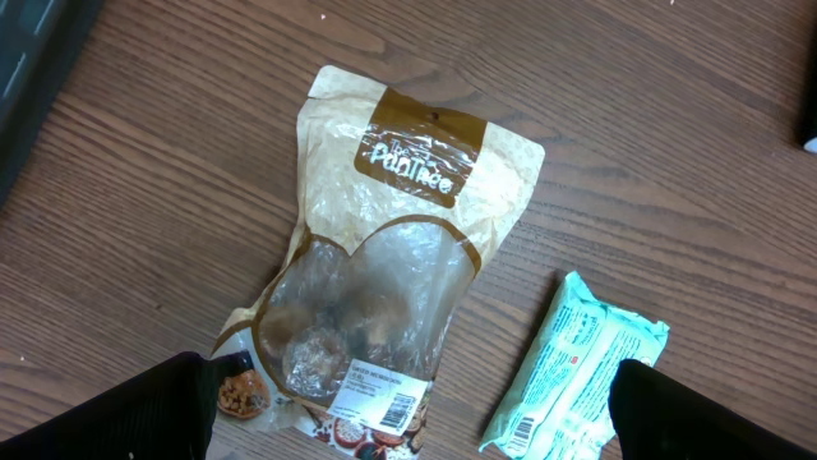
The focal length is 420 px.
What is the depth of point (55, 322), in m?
0.257
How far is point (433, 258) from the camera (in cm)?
25.4
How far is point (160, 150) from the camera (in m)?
0.261
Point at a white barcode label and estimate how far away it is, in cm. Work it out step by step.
Location: (382, 391)
Endpoints: (340, 386), (416, 410)
Span in the image = sqrt((416 - 340)^2 + (410 - 386)^2) = 80 px
Physical span ≈ 4.8 cm
Distance from the camera = focal length * physical span / span in the image = 420 * 4.8 / 80 = 25.2 cm
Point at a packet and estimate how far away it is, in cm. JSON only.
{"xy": [576, 371], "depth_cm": 25.7}
